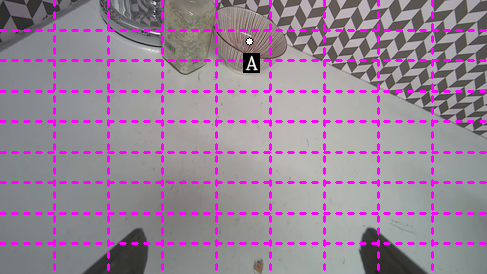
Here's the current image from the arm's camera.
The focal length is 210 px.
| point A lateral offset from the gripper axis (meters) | 0.004 to the right |
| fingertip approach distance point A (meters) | 0.318 |
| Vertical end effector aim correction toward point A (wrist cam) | up |
